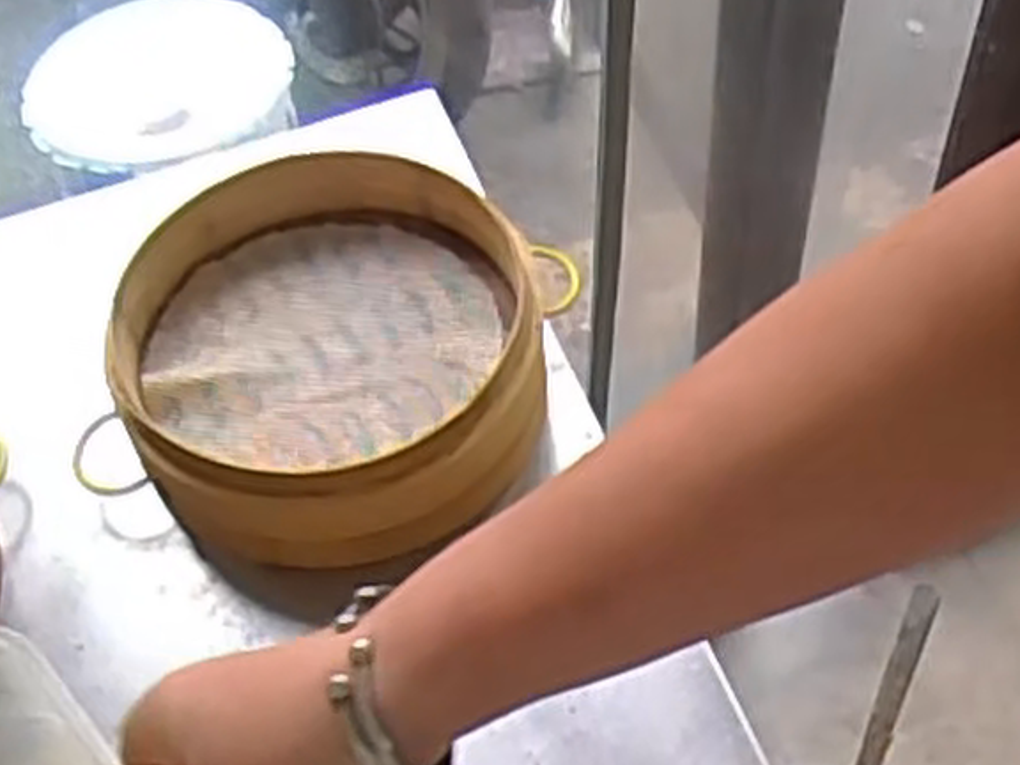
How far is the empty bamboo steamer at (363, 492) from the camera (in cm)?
57.9
